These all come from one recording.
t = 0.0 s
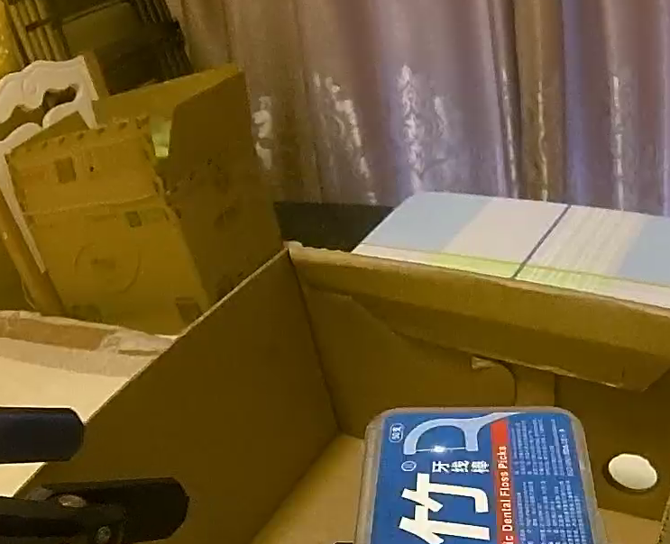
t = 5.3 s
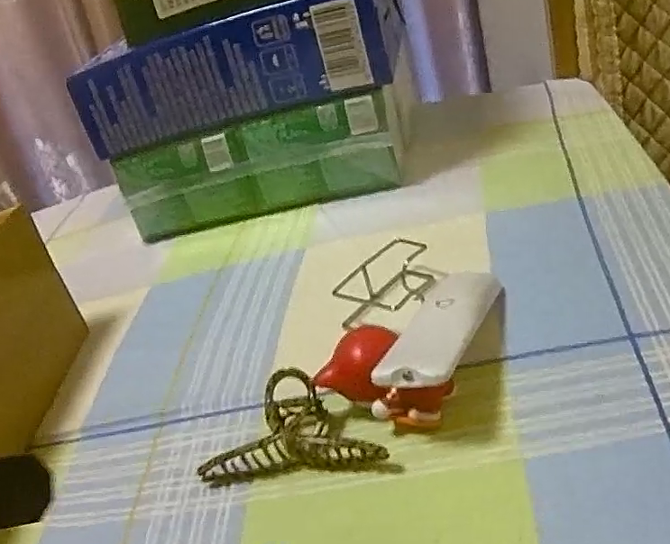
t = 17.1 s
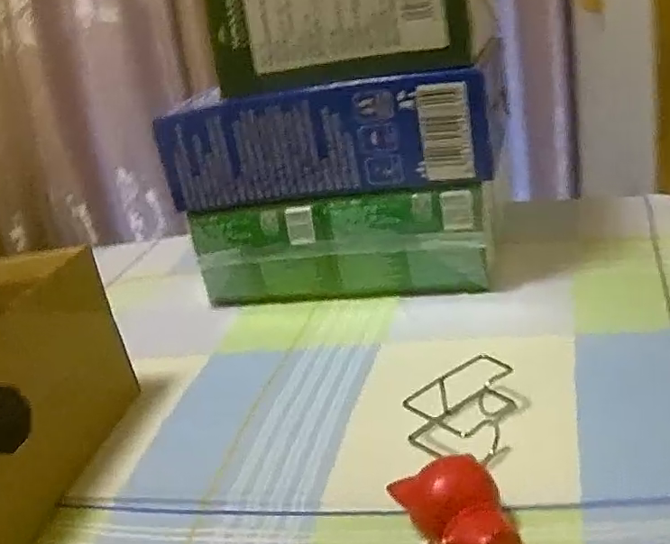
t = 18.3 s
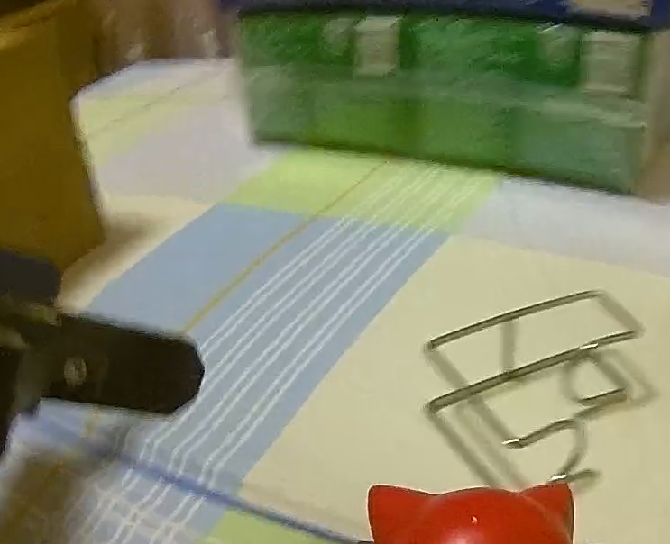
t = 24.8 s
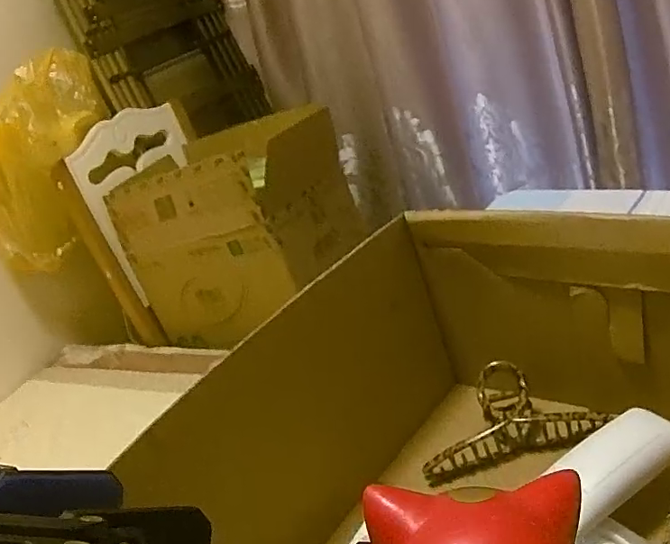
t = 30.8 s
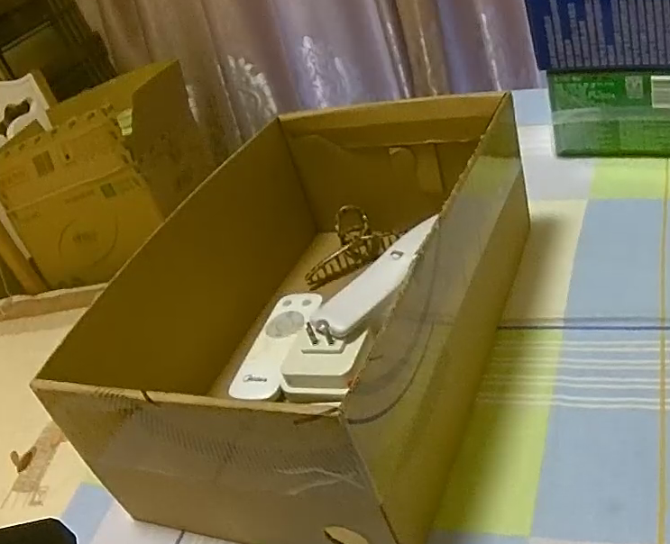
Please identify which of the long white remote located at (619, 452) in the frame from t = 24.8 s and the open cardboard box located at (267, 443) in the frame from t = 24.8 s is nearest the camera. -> long white remote
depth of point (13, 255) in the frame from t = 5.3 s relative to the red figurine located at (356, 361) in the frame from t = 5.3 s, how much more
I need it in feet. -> 0.4
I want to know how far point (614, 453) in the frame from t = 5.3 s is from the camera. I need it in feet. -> 1.0
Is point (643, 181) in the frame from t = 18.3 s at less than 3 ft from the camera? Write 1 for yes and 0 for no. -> 1
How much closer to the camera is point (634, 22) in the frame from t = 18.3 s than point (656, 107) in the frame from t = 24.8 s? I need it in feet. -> 3.4
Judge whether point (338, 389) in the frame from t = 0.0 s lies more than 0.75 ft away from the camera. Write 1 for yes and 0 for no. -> 1
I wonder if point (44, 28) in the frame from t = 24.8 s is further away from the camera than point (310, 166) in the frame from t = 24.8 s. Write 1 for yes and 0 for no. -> 1
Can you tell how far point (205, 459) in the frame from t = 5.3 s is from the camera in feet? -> 1.3
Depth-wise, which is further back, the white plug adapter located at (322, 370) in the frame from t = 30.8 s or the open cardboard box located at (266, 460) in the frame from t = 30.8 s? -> white plug adapter
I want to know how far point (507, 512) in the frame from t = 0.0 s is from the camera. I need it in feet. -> 0.4
